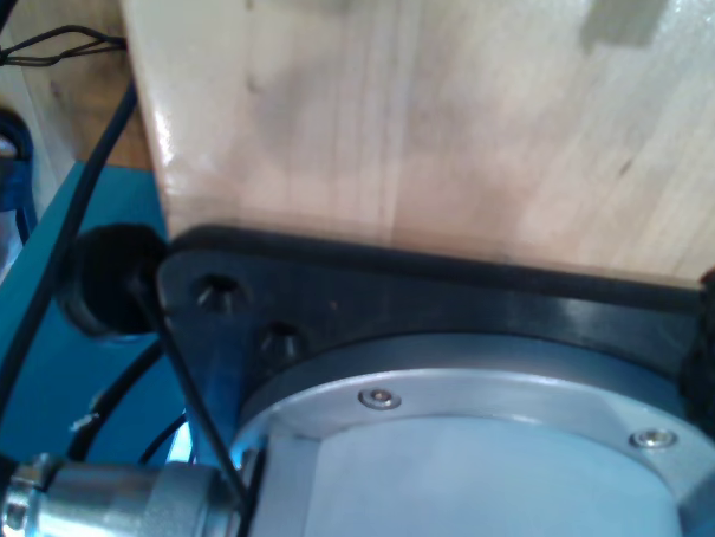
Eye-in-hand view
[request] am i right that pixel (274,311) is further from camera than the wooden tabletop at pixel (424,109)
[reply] Yep.
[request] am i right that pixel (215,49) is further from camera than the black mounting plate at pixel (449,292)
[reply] Nope.
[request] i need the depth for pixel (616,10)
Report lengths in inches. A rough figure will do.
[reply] 4 in.
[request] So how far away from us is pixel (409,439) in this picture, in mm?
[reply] 139 mm.
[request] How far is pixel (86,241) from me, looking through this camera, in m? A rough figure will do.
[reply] 0.15 m.
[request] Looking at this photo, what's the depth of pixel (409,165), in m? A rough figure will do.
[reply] 0.12 m.
